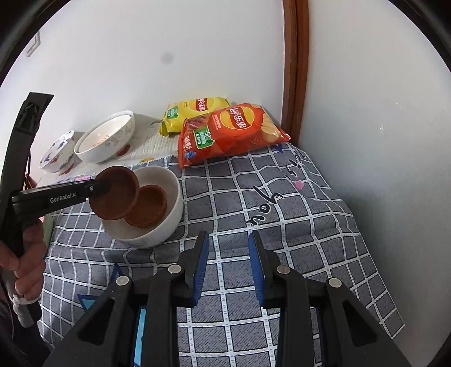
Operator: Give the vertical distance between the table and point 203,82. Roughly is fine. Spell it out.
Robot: Eighty-five millimetres.
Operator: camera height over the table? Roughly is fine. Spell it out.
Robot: Two hundred ten millimetres.
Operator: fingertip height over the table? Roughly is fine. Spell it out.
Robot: Eighty-seven millimetres.
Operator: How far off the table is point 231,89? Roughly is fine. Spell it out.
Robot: Fifty-one millimetres.
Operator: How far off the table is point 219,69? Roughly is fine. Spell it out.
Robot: One hundred sixteen millimetres.
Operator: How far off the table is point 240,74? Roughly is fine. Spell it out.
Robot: Ninety-three millimetres.
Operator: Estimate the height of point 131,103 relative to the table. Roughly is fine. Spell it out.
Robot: Eighty millimetres.
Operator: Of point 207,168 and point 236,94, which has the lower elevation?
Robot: Point 207,168.
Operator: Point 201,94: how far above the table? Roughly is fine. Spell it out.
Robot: Forty-eight millimetres.
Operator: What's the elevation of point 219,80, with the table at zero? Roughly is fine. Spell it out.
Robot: Eighty-three millimetres.
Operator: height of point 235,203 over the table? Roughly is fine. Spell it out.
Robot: Zero millimetres.
